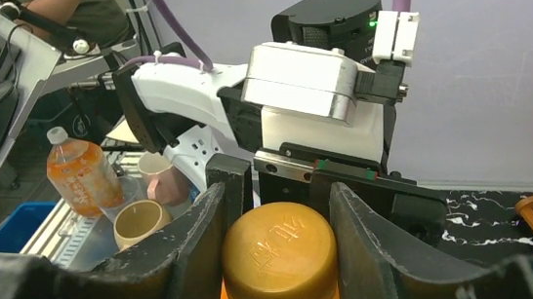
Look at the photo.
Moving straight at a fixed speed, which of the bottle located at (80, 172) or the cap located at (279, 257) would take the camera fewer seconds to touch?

The cap

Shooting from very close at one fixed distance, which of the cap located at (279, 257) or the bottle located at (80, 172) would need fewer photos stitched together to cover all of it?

The cap

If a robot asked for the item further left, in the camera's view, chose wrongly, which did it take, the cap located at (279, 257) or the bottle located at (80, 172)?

The cap

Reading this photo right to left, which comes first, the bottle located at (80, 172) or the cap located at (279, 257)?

The cap

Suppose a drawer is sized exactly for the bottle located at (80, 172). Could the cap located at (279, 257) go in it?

Yes

